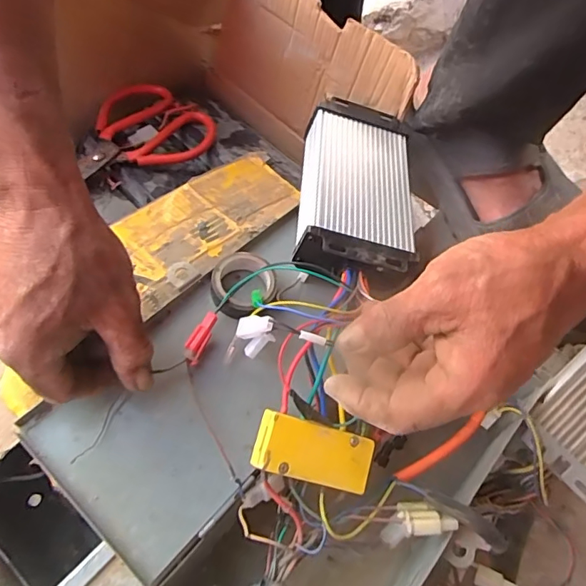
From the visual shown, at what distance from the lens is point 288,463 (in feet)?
1.069

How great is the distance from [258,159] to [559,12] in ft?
1.018

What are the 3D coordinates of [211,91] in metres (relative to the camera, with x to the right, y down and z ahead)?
(-0.099, -0.247, 0.603)

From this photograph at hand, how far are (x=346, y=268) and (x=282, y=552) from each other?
0.198 metres

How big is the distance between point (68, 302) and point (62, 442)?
109 mm

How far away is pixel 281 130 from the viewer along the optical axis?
1.881 feet

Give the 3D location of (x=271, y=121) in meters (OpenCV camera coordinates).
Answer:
(-0.025, -0.199, 0.575)

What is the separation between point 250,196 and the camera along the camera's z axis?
0.480 meters

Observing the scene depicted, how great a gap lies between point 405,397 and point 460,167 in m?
0.283

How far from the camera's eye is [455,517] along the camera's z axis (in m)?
0.340

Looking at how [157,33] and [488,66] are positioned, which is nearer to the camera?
[488,66]

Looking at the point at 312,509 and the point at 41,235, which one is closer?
the point at 41,235

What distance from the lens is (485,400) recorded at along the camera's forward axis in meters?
0.237

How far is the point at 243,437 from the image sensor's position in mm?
348

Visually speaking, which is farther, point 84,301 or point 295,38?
point 295,38

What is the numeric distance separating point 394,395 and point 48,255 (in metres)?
0.193

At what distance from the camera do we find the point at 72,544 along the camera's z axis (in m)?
0.476

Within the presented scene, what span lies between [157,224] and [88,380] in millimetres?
171

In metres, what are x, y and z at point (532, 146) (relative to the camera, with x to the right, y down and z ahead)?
(0.211, -0.129, 0.437)

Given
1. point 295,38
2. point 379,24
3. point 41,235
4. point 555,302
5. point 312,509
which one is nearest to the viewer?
point 555,302

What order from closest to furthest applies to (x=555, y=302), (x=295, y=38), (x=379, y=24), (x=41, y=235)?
(x=555, y=302), (x=41, y=235), (x=295, y=38), (x=379, y=24)

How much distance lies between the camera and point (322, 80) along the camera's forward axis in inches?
19.40

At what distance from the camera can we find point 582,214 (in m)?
0.234
